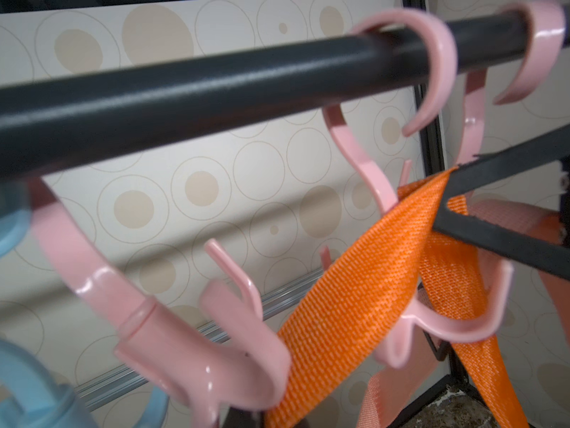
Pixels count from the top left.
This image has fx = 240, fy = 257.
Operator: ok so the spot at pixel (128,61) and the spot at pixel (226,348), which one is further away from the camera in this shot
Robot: The spot at pixel (128,61) is farther.
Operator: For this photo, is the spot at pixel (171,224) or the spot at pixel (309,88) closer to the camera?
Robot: The spot at pixel (309,88) is the nearer one.
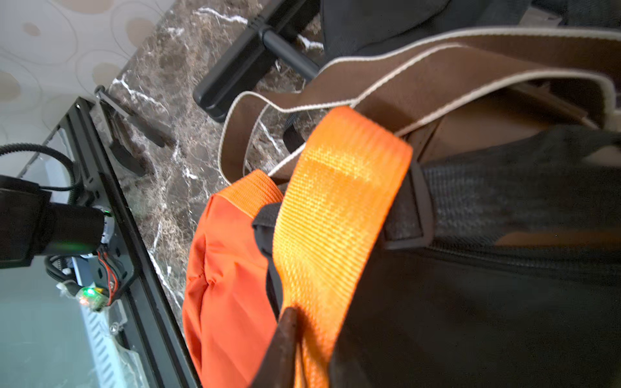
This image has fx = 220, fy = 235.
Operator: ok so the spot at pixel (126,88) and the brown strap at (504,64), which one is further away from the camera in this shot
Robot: The spot at pixel (126,88) is farther.
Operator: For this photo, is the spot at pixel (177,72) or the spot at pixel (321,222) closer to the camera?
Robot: The spot at pixel (321,222) is the nearer one.
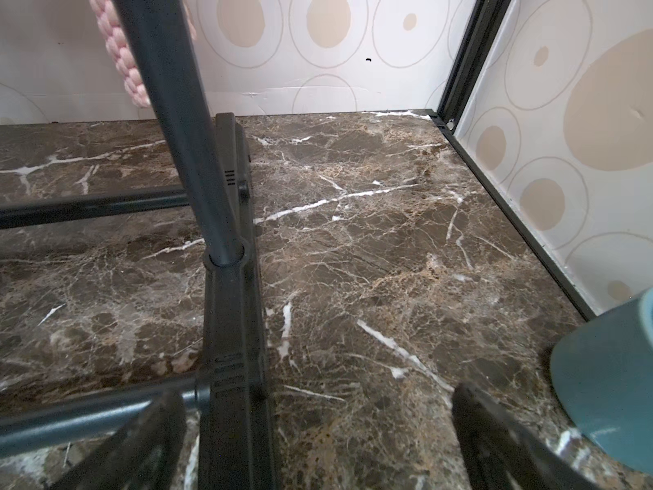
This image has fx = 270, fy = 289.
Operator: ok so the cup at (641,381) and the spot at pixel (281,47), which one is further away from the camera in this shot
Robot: The spot at pixel (281,47) is farther.
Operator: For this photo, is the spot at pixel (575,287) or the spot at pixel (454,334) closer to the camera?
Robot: The spot at pixel (454,334) is the nearer one.
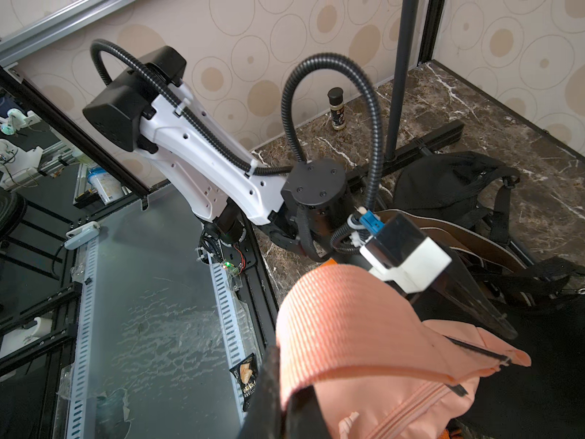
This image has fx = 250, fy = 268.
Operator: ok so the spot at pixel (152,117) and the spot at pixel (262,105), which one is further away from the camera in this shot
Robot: The spot at pixel (262,105) is farther.
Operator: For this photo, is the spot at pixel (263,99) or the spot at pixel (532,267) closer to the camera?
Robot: The spot at pixel (532,267) is the nearer one.
